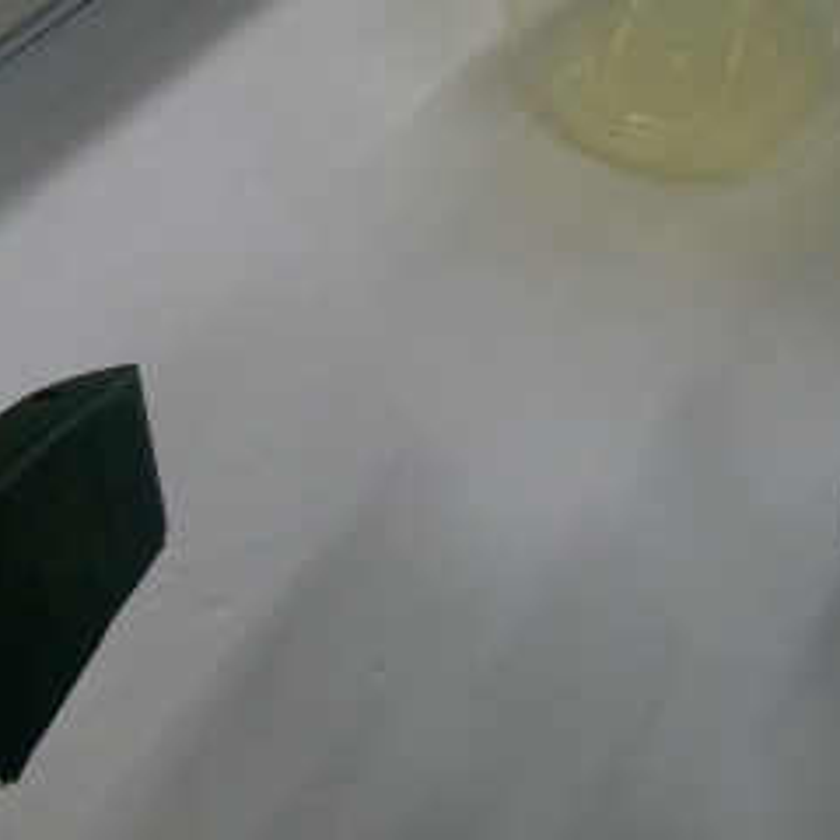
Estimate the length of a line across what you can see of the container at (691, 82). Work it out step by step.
True span: about 6.5 cm
Edges: (537, 91), (824, 91)
Span in the image = 824 - 537 = 287 px
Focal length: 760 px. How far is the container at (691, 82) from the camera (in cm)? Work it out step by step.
Distance from the camera = focal length * true span / span in the image = 760 * 6.5 / 287 = 17.2 cm
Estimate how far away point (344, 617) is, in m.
0.124
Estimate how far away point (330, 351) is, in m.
0.148
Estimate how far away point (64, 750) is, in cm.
11.8
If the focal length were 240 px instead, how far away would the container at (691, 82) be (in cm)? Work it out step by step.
Distance from the camera = focal length * true span / span in the image = 240 * 6.5 / 287 = 5.4 cm
